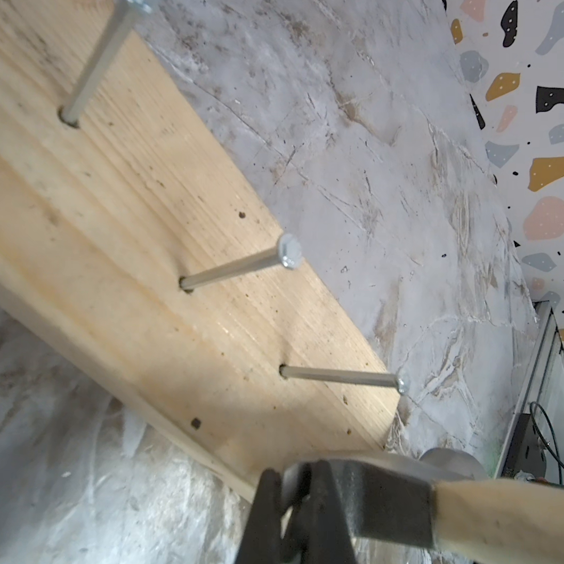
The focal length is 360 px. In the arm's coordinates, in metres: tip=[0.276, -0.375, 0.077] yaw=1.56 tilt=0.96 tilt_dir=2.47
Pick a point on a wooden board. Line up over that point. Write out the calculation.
Wooden board: pixel (72, 218)
Spot straight below the gripper: (230, 471)
Offset right in the image ≈ -0.053 m
Offset up in the image ≈ 0.063 m
Image right, in the arm's axes = (cos(yaw), sin(yaw)) = (cos(1.56), sin(1.56)) = (0.011, 1.000)
Image up, in the arm's axes = (-sin(yaw), cos(yaw)) = (-1.000, 0.011)
Move = offset right × image right + offset up × image up = -0.053 × (0.011, 1.000) + 0.063 × (-1.000, 0.011) = (-0.064, -0.052) m
New position = tip + move = (0.276, -0.375) + (-0.064, -0.052) = (0.212, -0.427) m
Distance to move = √((-0.064)² + (-0.052)²) = 0.082 m
Lined up before the move (within 0.02 m)? 0.082 ≥ 0.02, so no
